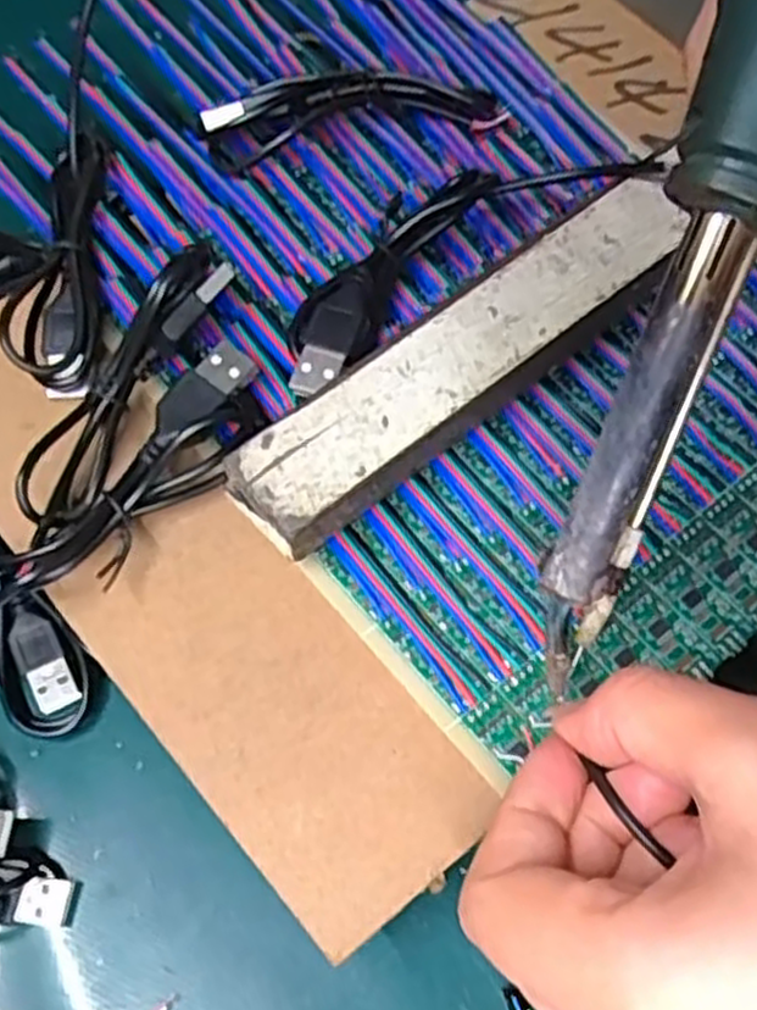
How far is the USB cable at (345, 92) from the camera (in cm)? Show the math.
Edges: (204, 142), (496, 96)
Actual span ≈ 8.7 cm
Span in pixels = √((496 − 204)² + (142 − 96)²) = 296 px
Focal length ≈ 890 px
Distance from the camera = focal length × actual span / span in pixels = 890 × 8.7 / 296 = 26.2 cm
